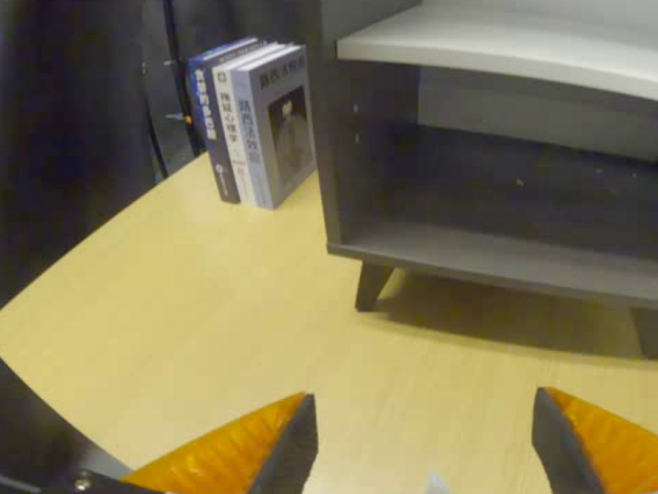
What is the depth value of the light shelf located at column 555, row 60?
roughly 0.247 m
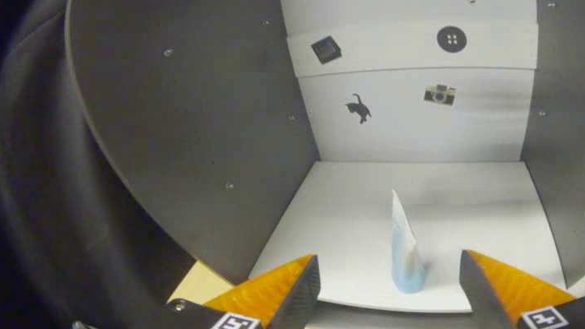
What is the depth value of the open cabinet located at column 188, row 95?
roughly 0.233 m
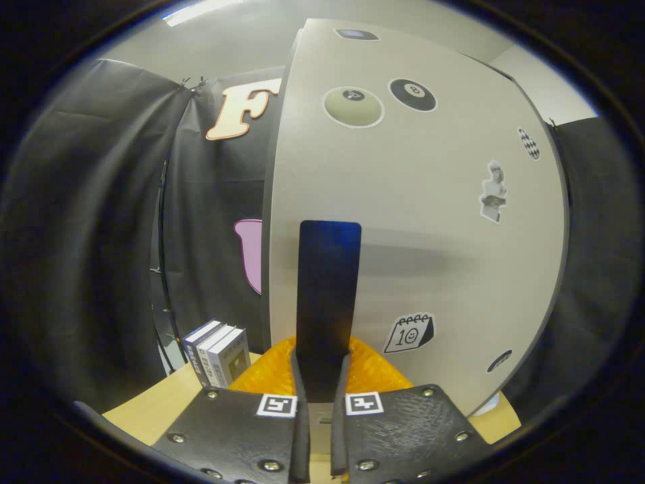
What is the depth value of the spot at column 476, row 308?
roughly 0.153 m
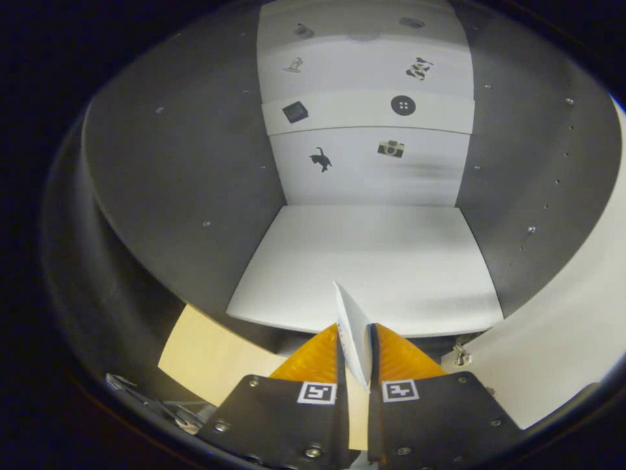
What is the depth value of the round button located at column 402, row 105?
roughly 0.260 m
